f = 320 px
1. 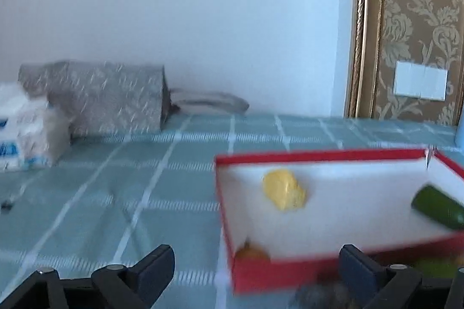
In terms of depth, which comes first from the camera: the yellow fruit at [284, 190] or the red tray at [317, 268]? red tray
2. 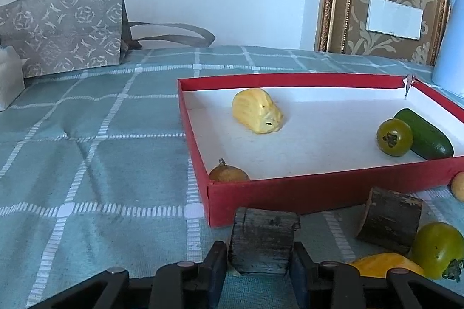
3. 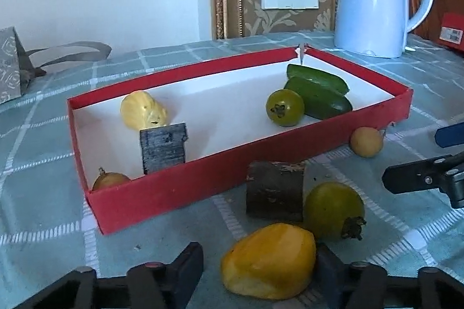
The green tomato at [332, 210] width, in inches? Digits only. 1.3
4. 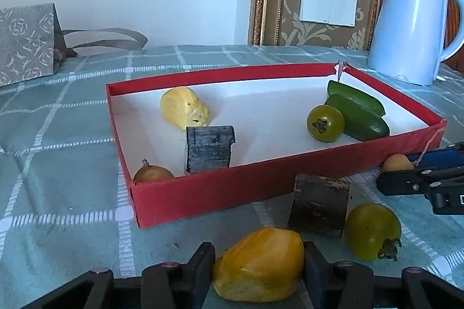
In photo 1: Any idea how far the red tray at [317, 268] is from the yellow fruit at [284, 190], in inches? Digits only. 4.4
